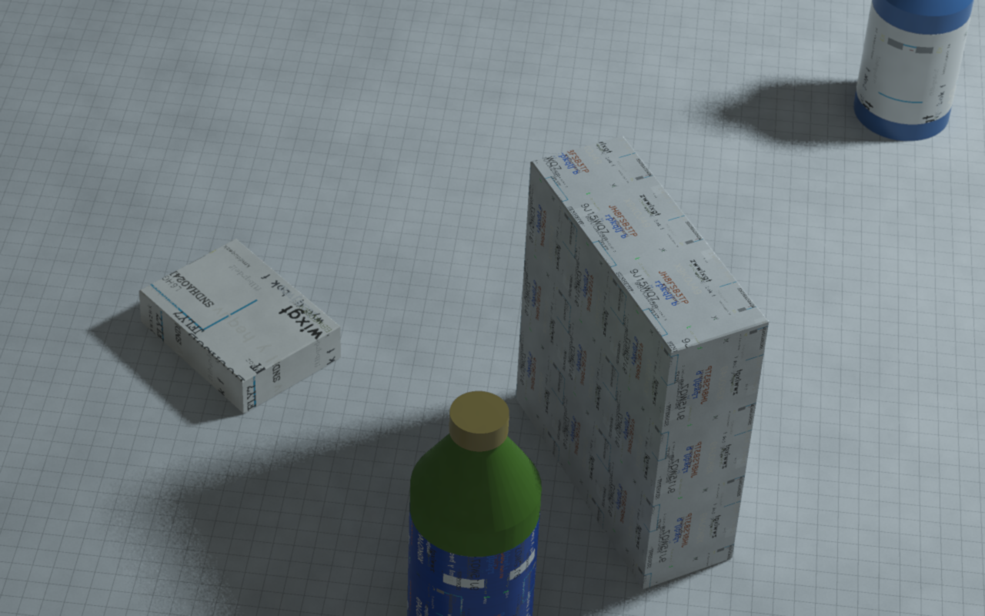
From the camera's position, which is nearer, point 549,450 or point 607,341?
point 607,341

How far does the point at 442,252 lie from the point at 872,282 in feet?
0.902

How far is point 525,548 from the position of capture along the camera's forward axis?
1311mm

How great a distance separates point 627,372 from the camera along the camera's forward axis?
1354mm

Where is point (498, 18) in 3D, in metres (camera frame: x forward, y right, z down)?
(1.802, 0.004, -0.206)

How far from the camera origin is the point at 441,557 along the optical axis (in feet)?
4.276

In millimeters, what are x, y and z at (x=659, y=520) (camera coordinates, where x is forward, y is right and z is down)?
(1385, 91, 116)

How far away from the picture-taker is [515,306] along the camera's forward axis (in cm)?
158.6

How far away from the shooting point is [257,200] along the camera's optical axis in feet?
5.414

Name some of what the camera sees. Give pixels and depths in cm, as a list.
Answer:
- box (637,359): 133.7 cm

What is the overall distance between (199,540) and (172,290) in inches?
7.15

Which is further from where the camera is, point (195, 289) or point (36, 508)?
point (195, 289)

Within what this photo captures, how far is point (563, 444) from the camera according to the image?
4.834 ft

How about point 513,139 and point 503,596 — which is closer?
point 503,596

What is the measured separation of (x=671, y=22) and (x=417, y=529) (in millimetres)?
614

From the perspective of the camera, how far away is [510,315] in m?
1.580

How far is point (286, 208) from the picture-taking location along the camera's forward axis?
5.400 ft

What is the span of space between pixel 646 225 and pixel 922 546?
261 millimetres
